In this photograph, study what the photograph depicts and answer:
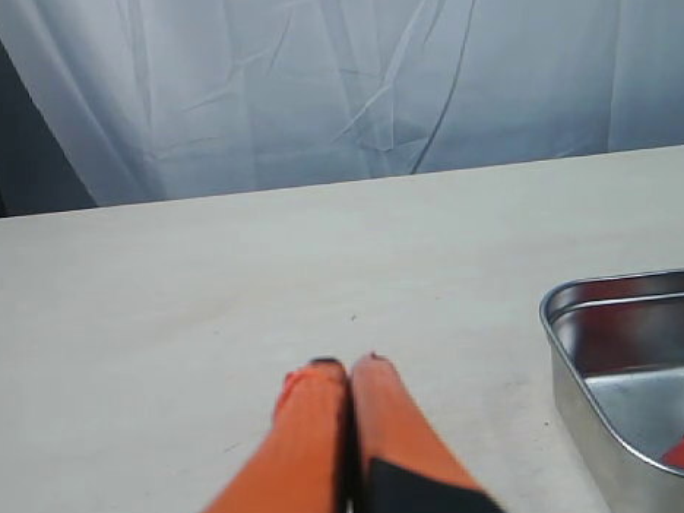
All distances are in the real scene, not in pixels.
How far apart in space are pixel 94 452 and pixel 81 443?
0.040 ft

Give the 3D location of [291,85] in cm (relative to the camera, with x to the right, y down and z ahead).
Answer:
(-5.3, -18.0, 75.0)

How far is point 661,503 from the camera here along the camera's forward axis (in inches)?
11.99

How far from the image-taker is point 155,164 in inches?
30.87

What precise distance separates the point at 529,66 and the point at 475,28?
0.247ft

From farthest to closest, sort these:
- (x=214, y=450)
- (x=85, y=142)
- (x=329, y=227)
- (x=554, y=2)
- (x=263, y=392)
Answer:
(x=85, y=142)
(x=554, y=2)
(x=329, y=227)
(x=263, y=392)
(x=214, y=450)

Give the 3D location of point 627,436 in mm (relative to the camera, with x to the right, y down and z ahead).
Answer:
(154, 97, 397)

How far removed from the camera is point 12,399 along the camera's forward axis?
0.455 metres

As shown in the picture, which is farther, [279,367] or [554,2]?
[554,2]

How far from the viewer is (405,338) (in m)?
0.482

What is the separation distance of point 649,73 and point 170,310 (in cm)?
58.2

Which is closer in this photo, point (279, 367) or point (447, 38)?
point (279, 367)

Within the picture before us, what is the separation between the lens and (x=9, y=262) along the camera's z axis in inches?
24.06

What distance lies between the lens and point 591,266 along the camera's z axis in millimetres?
547

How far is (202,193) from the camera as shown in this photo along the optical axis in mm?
797

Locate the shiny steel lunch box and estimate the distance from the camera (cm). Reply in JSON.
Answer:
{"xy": [586, 393], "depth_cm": 34.3}

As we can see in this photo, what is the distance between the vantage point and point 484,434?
403 millimetres

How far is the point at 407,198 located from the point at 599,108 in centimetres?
28.5
